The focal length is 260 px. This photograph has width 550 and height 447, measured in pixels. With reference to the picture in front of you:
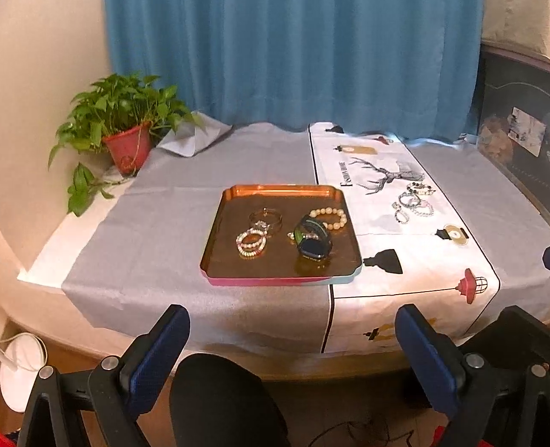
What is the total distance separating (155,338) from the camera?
8.4 cm

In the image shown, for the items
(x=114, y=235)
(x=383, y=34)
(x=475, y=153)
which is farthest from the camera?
(x=475, y=153)

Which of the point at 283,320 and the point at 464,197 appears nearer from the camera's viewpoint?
the point at 283,320

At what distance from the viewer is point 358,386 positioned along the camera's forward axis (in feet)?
2.222

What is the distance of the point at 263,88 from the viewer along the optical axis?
80.0 centimetres

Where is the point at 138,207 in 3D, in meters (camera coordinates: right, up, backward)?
(-0.327, 0.041, -0.565)

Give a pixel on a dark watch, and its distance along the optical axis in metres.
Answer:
(313, 238), 0.401 metres

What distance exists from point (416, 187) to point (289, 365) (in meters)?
0.553

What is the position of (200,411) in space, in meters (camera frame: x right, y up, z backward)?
(-0.091, -0.215, -0.238)

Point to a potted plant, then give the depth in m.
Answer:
(123, 130), 0.617 m

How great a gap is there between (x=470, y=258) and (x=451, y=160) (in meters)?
0.467

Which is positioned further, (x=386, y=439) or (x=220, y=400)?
(x=386, y=439)

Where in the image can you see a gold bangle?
(266, 216)

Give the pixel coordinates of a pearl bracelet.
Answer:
[330, 216]

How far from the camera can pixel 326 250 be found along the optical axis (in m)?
0.399

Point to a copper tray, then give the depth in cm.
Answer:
(217, 236), 46.9 cm

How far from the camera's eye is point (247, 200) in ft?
1.817

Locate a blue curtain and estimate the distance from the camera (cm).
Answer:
(294, 36), 63.7 cm

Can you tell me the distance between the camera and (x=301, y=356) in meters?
0.450

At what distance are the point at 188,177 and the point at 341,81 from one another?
56.2 centimetres

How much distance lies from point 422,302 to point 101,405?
0.411 meters

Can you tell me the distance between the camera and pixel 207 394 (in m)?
0.260

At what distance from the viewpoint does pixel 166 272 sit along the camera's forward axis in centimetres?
40.6
